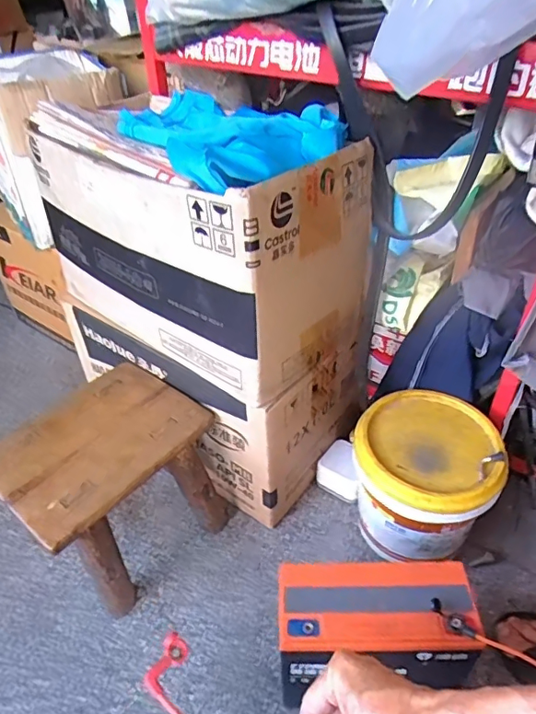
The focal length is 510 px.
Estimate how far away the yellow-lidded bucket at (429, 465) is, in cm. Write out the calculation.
Edge pixels: (429, 390), (429, 561)
Physical size ≈ 21.4 cm
Size in the image = 561 - 390 = 171 px
Distance = focal length * physical size / size in the image = 510 * 21.4 / 171 = 63.8 cm
